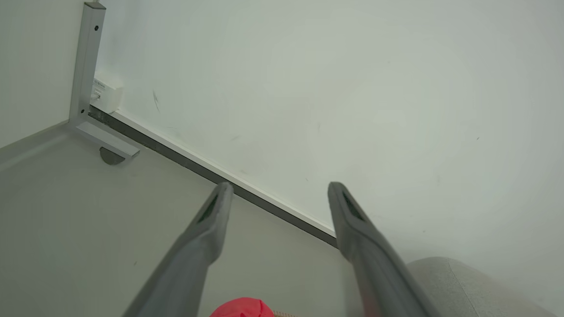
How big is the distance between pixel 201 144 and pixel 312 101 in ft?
1.26

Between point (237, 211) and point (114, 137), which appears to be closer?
point (114, 137)

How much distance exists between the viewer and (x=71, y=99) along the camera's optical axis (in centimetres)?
56.6

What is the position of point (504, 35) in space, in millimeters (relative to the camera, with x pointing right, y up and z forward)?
(539, 300, 574)

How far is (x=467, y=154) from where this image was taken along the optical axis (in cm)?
71.5

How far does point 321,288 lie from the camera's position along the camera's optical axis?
0.74 metres

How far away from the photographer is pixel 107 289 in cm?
43.2

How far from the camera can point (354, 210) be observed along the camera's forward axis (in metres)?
0.09

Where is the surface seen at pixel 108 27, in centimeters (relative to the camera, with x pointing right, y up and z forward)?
(-47.7, 36.2, 63.4)

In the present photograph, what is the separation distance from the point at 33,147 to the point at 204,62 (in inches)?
19.14

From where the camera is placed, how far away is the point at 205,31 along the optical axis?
627mm

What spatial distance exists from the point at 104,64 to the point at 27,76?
0.29m

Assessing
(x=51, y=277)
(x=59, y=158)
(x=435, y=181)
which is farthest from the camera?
(x=435, y=181)

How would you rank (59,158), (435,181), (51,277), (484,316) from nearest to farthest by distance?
(51,277) < (484,316) < (59,158) < (435,181)

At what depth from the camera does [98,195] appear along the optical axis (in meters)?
0.57

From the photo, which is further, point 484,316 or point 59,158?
point 59,158

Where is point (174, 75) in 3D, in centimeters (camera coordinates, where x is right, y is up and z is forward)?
(-31.0, 24.2, 68.4)

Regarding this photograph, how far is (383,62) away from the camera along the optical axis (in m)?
0.63

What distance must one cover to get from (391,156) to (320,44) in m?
0.39

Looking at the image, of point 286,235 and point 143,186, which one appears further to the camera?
point 286,235

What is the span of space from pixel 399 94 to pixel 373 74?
0.303 feet

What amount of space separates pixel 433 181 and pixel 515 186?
0.26m

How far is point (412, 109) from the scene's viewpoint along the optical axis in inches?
26.51
